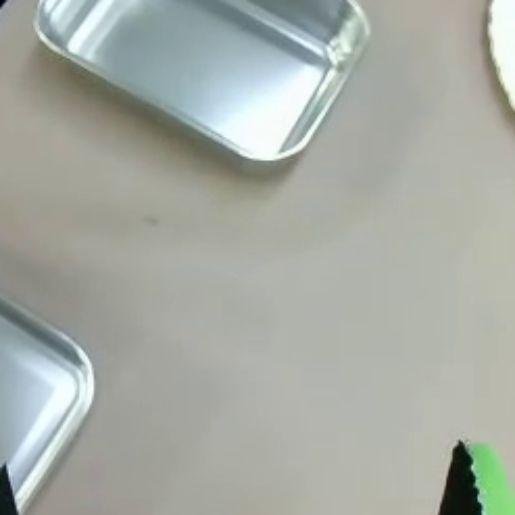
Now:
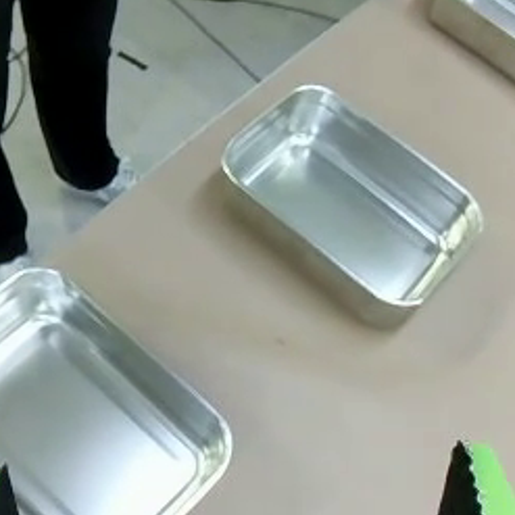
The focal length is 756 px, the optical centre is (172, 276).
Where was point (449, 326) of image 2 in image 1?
[352, 156]
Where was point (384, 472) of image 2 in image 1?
[293, 348]
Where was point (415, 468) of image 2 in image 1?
[330, 336]
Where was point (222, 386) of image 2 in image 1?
[91, 285]
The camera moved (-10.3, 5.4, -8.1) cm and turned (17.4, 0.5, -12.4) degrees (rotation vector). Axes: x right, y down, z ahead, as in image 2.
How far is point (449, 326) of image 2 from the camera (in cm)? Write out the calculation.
Same point in image 1: (352, 156)
Lens distortion: too large to triangulate
Depth ~ 55.5 cm
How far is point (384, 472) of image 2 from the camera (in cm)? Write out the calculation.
Same point in image 1: (293, 348)
Lens distortion: too large to triangulate
Depth ~ 49.8 cm
